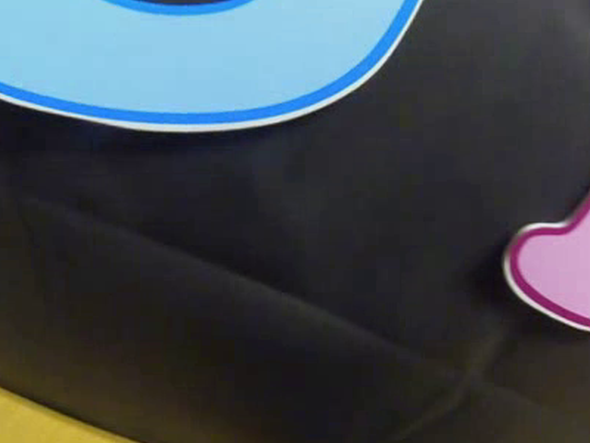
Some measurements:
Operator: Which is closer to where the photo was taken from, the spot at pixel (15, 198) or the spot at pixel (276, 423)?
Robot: The spot at pixel (15, 198).
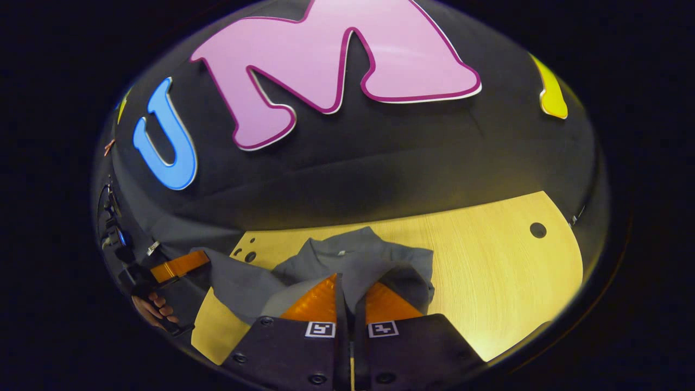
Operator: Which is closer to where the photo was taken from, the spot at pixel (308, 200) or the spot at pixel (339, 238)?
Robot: The spot at pixel (308, 200).
